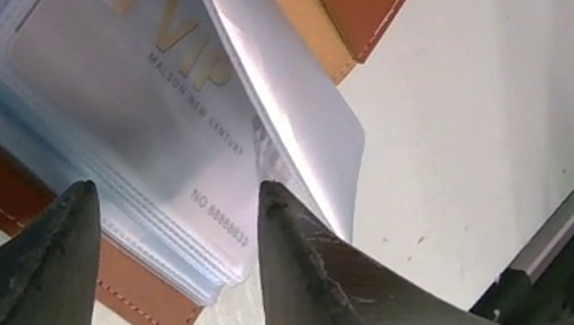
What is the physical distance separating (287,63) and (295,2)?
32mm

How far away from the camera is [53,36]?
0.131 metres

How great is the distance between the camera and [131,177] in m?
0.153

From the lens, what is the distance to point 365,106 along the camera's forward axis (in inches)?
9.12

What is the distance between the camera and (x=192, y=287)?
17.9 centimetres

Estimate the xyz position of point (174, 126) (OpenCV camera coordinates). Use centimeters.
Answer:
(-2.6, -0.8, 15.8)

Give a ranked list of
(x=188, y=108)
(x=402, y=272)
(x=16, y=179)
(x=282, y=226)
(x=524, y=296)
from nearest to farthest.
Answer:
(x=282, y=226), (x=16, y=179), (x=188, y=108), (x=402, y=272), (x=524, y=296)

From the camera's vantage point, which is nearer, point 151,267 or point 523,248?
point 151,267

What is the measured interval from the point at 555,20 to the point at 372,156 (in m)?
0.143

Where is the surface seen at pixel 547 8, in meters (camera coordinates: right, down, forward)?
(0.113, -0.069, 0.321)

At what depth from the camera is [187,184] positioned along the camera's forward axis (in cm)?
16.4

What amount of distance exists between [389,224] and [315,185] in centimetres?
9.7

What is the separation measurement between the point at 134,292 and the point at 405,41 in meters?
0.129

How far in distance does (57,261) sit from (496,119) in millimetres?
241

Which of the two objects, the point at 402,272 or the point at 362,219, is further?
the point at 402,272

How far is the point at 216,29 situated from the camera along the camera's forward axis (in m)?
0.153

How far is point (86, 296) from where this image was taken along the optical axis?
12.3 cm

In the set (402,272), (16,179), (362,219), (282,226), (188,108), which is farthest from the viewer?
(402,272)

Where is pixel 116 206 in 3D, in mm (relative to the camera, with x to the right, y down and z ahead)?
(-39, 10, 155)

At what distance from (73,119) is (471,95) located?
0.616 feet

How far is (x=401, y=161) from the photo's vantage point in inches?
10.05

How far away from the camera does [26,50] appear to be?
12.7 cm
